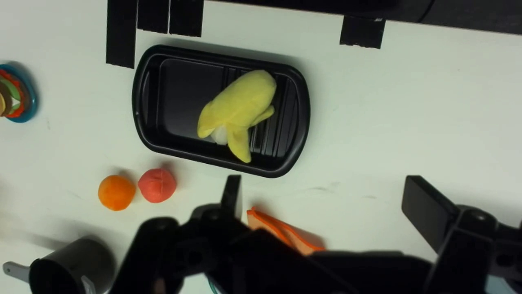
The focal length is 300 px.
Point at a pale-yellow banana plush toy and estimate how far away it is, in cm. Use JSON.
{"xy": [242, 102], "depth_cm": 35.9}
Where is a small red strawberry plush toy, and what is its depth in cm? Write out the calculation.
Pixel: (157, 185)
Edge pixels: (150, 169), (165, 200)
Size in pixels = √((165 − 150)² + (200 − 169)²) = 34 px
Actual size ≈ 5.1 cm
Distance = focal length × actual size ÷ size in pixels = 300 × 5.1 ÷ 34 = 45.0 cm
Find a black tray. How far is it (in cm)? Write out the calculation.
Pixel: (187, 94)
Edge pixels: (132, 97), (309, 126)
Size in pixels = √((309 − 132)² + (126 − 97)²) = 179 px
Actual size ≈ 25.6 cm
Distance = focal length × actual size ÷ size in pixels = 300 × 25.6 ÷ 179 = 42.9 cm
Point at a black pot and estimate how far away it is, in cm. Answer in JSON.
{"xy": [91, 261], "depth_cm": 50.6}
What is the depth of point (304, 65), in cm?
39.4
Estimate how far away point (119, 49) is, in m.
0.449
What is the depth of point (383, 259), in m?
0.095
